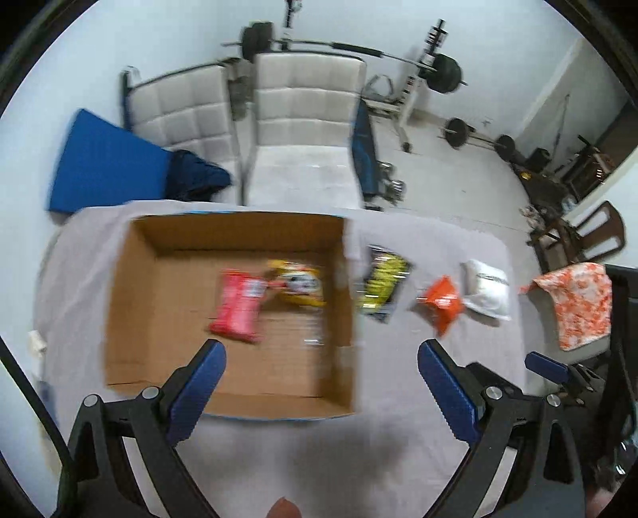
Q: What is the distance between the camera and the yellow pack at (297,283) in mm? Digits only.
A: 359
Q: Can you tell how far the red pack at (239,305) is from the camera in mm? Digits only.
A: 343
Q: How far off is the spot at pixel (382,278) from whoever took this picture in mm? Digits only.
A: 419
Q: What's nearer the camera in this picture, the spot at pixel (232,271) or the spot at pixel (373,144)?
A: spot at pixel (232,271)
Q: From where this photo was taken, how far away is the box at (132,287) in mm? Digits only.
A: 295
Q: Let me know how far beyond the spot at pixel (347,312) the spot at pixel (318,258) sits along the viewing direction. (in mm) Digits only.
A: 111
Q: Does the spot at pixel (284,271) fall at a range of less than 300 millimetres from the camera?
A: no
